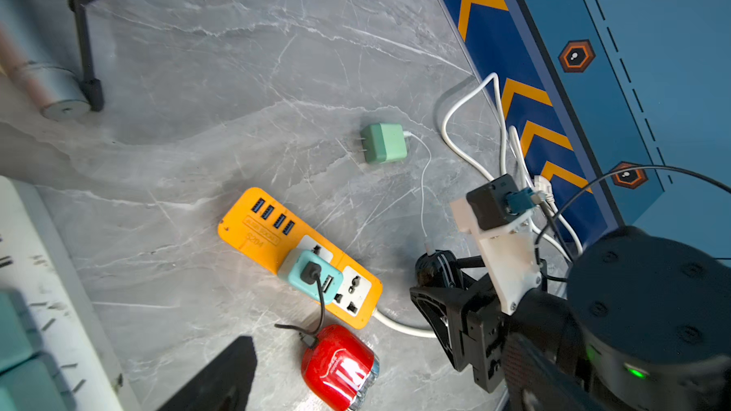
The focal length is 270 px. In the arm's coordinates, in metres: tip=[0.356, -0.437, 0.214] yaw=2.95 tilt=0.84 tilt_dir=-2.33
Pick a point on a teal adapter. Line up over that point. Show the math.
Teal adapter: pixel (310, 278)
Where the gripper would land: (275, 291)
Error right in the picture ~ 0.005 m
Error up in the picture ~ 0.016 m
Picture right, in the arm's axes = (cos(yaw), sin(yaw)) = (cos(2.95), sin(2.95)) = (-0.982, 0.190)
Picture up, in the arm's axes = (-sin(yaw), cos(yaw)) = (-0.190, -0.982)
Move = error right * picture right + error up * picture up = 0.005 * (-0.982, 0.190) + 0.016 * (-0.190, -0.982) = (-0.008, -0.015) m
Target = tip + move = (0.356, -0.437) + (-0.008, -0.015) = (0.348, -0.452) m
Distance to move = sqrt((-0.008)**2 + (-0.015)**2) = 0.017 m
Lined up before moving (within 0.02 m)? 0.017 < 0.02, so yes
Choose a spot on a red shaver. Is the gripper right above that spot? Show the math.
Red shaver: pixel (337, 368)
Where the gripper would land: (275, 291)
Error right in the picture ~ 0.053 m
Error up in the picture ~ -0.062 m
Picture right, in the arm's axes = (cos(yaw), sin(yaw)) = (cos(2.95), sin(2.95)) = (-0.982, 0.190)
Picture up, in the arm's axes = (-sin(yaw), cos(yaw)) = (-0.190, -0.982)
Move = error right * picture right + error up * picture up = 0.053 * (-0.982, 0.190) + (-0.062) * (-0.190, -0.982) = (-0.040, 0.071) m
Target = tip + move = (0.356, -0.437) + (-0.040, 0.071) = (0.316, -0.366) m
Distance to move = sqrt((-0.040)**2 + 0.071**2) = 0.081 m
Lined up (within 0.02 m)? 0.081 >= 0.02, so no
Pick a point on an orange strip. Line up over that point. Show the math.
Orange strip: pixel (261, 226)
Where the gripper would land: (275, 291)
Error right in the picture ~ -0.020 m
Error up in the picture ~ 0.054 m
Picture right, in the arm's axes = (cos(yaw), sin(yaw)) = (cos(2.95), sin(2.95)) = (-0.982, 0.190)
Picture up, in the arm's axes = (-sin(yaw), cos(yaw)) = (-0.190, -0.982)
Move = error right * picture right + error up * picture up = -0.020 * (-0.982, 0.190) + 0.054 * (-0.190, -0.982) = (0.009, -0.057) m
Target = tip + move = (0.356, -0.437) + (0.009, -0.057) = (0.365, -0.494) m
Distance to move = sqrt(0.009**2 + (-0.057)**2) = 0.058 m
Lined up before moving (within 0.02 m)? 0.058 >= 0.02, so no
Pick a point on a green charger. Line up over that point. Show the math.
Green charger: pixel (383, 143)
Where the gripper would land: (275, 291)
Error right in the picture ~ 0.103 m
Error up in the picture ~ 0.150 m
Picture right, in the arm's axes = (cos(yaw), sin(yaw)) = (cos(2.95), sin(2.95)) = (-0.982, 0.190)
Picture up, in the arm's axes = (-sin(yaw), cos(yaw)) = (-0.190, -0.982)
Move = error right * picture right + error up * picture up = 0.103 * (-0.982, 0.190) + 0.150 * (-0.190, -0.982) = (-0.130, -0.128) m
Target = tip + move = (0.356, -0.437) + (-0.130, -0.128) = (0.226, -0.565) m
Distance to move = sqrt((-0.130)**2 + (-0.128)**2) = 0.182 m
Lined up before moving (within 0.02 m)? 0.182 >= 0.02, so no
